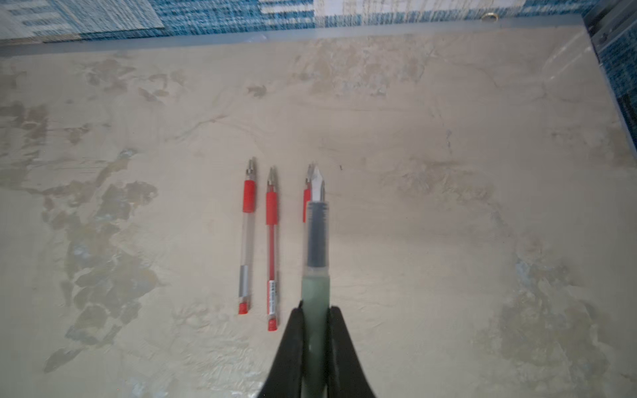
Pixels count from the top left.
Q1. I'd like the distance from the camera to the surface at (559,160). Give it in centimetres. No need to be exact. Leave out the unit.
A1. 22

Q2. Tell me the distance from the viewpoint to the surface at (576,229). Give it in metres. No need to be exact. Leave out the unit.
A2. 0.20

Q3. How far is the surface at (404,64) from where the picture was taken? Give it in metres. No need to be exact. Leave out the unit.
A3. 0.26

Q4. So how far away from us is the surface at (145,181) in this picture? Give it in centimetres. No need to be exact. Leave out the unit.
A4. 24

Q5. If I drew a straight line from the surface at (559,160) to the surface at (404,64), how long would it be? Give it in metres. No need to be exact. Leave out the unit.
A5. 0.18

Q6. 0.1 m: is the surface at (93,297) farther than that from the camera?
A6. Yes.

